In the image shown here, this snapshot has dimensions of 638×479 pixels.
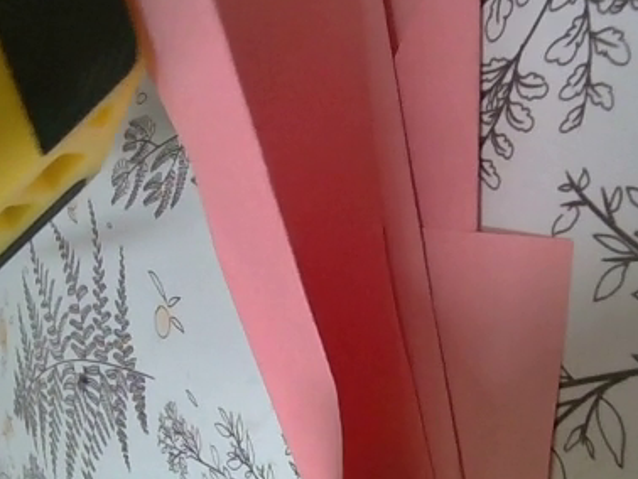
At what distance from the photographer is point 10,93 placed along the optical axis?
0.095 meters

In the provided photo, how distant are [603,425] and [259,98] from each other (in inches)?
2.43

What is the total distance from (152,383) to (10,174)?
0.265ft

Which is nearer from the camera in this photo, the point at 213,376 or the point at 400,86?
the point at 400,86

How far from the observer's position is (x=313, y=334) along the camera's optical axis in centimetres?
9.5

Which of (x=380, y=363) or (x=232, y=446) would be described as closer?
(x=380, y=363)

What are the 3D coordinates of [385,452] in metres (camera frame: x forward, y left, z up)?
(0.090, -0.009, -0.030)

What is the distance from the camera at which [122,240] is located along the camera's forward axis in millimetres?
177

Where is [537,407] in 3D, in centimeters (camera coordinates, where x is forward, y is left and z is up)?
(7.4, -2.5, -1.9)

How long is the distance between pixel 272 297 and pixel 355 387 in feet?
0.070

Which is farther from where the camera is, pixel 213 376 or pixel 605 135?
pixel 213 376

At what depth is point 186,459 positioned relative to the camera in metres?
0.149

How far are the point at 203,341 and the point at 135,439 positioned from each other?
5.2 cm

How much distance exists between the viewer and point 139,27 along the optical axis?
0.344 feet

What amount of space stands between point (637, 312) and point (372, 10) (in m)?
0.052

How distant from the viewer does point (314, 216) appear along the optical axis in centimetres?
9.4

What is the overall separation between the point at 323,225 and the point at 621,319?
0.138ft

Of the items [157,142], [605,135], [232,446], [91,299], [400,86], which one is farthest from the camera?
[91,299]

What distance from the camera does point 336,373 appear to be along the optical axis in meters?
0.093

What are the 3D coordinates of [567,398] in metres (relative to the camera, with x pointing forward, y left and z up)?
(0.071, -0.027, -0.018)

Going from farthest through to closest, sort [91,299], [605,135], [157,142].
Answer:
[91,299] → [157,142] → [605,135]

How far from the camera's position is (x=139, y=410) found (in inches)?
6.74

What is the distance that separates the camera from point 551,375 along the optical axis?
7.2 cm
